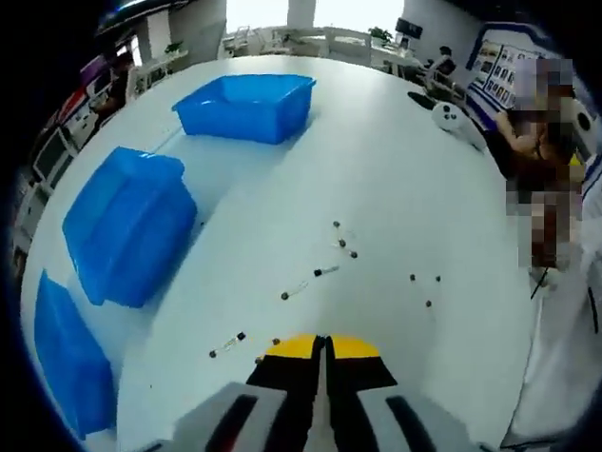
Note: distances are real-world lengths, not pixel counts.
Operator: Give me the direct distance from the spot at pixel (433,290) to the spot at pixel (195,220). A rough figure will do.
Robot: 21 cm.
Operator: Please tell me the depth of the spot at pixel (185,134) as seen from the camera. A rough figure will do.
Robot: 24 cm.
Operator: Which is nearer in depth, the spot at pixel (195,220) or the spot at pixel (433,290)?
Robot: The spot at pixel (433,290).
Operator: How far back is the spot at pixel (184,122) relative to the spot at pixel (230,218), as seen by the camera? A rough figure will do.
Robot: 6 cm.
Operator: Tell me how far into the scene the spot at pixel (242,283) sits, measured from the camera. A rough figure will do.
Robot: 14 cm.
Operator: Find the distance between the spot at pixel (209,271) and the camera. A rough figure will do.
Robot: 14 cm.
